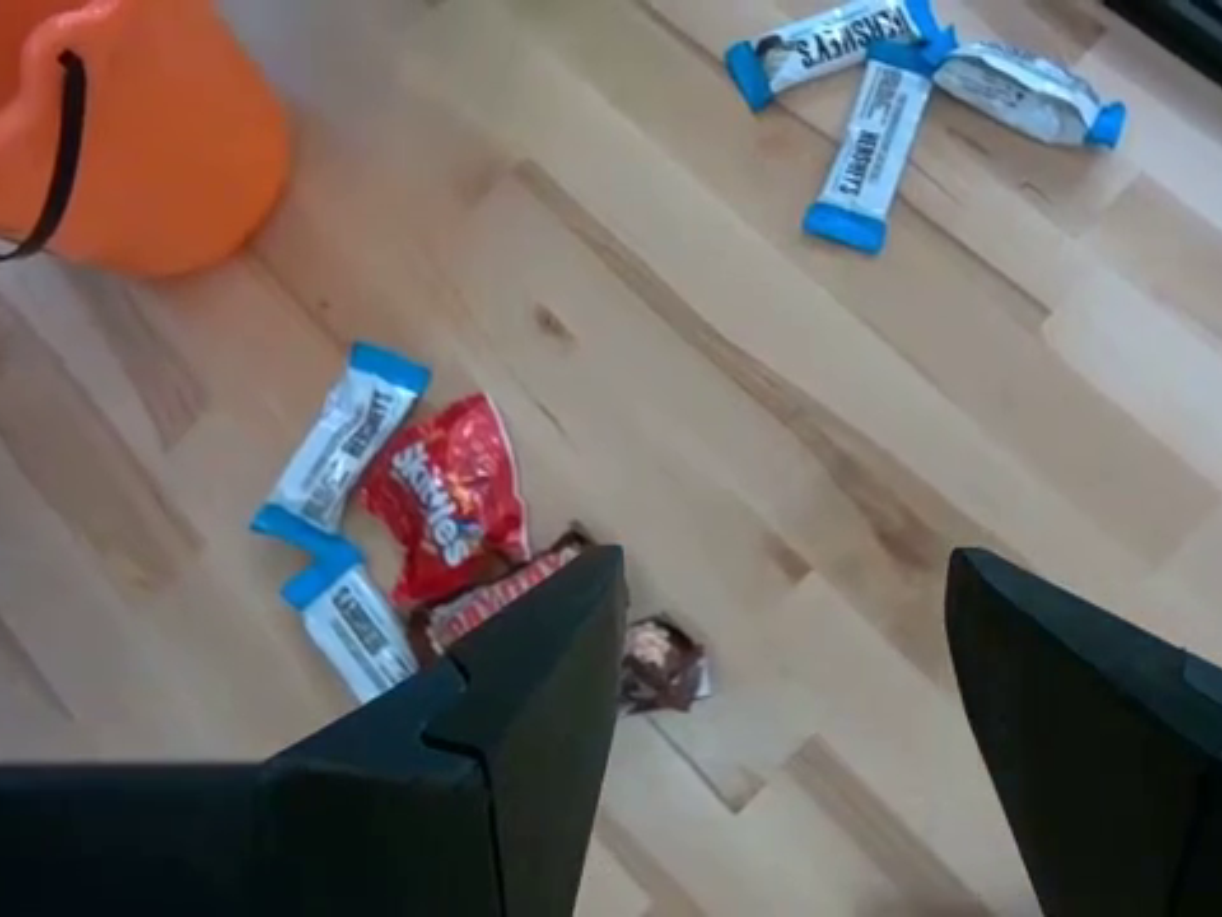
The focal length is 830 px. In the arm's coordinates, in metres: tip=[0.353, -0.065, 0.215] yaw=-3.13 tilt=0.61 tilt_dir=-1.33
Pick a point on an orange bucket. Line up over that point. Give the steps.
Orange bucket: at (103, 115)
Where the gripper would land: (846, 634)
Offset right in the image ≈ -0.236 m
Offset up in the image ≈ 0.164 m
Image right, in the arm's axes = (cos(yaw), sin(yaw)) = (cos(-3.13), sin(-3.13)) = (-1.000, -0.012)
Image up, in the arm's axes = (-sin(yaw), cos(yaw)) = (0.012, -1.000)
Move = offset right * image right + offset up * image up = -0.236 * (-1.000, -0.012) + 0.164 * (0.012, -1.000) = (0.238, -0.161) m
Target = tip + move = (0.353, -0.065) + (0.238, -0.161) = (0.591, -0.226) m
Distance to move = sqrt(0.238^2 + (-0.161)^2) = 0.287 m
Already lined up (within 0.02 m)? 0.287 >= 0.02, so no
